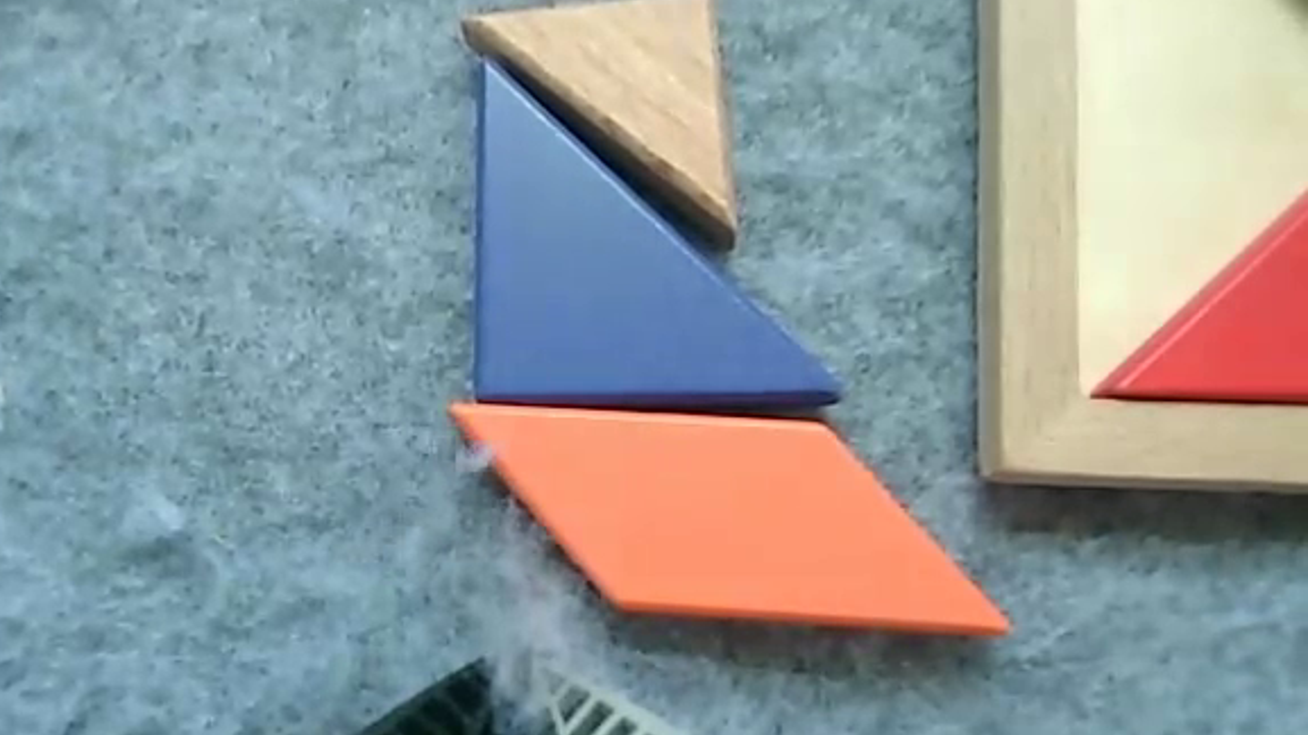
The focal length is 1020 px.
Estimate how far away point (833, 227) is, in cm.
13.9
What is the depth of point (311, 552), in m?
0.14
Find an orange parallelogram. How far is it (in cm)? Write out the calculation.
Position in the image: (710, 518)
Opposite edges: (723, 615), (737, 418)
Span in pixels = √((737 − 723)² + (615 − 418)²) = 197 px
Physical span ≈ 2.4 cm
Distance from the camera = focal length × physical span / span in pixels = 1020 × 2.4 / 197 = 12.4 cm
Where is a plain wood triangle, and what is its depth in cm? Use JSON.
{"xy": [631, 66], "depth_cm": 13.3}
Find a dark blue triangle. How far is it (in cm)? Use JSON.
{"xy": [599, 305], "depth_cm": 13.0}
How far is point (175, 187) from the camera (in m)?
0.14
